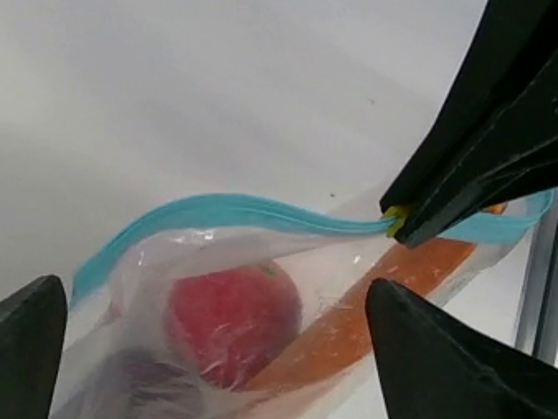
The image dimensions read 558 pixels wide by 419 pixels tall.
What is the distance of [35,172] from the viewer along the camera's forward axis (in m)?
0.440

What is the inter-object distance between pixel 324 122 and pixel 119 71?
6.95 inches

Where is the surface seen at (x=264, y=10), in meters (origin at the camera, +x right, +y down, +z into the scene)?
(-0.013, -0.178, 0.578)

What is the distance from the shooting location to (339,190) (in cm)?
53.5

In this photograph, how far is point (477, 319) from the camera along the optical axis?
542mm

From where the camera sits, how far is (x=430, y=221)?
211mm

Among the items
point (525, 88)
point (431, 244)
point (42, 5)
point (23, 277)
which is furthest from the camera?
point (42, 5)

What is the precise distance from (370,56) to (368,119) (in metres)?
0.070

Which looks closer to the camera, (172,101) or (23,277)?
(23,277)

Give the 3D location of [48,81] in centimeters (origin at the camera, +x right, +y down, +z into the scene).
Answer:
(-17.3, -9.6, 47.0)

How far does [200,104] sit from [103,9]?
4.41 inches

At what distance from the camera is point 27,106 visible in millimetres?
456

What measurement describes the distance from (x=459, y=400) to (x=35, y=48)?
459 mm

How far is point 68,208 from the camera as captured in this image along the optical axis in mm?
440

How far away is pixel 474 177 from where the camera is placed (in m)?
0.191

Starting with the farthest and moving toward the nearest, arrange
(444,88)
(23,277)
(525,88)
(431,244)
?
1. (444,88)
2. (23,277)
3. (431,244)
4. (525,88)

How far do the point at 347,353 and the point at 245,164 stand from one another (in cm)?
27.4

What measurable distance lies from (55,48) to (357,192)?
0.267m

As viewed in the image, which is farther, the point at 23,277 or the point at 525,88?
the point at 23,277

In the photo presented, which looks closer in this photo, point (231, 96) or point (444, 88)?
point (231, 96)

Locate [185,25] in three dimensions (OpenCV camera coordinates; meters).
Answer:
(-0.079, -0.155, 0.538)

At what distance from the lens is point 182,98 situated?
20.08 inches

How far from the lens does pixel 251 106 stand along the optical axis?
534mm
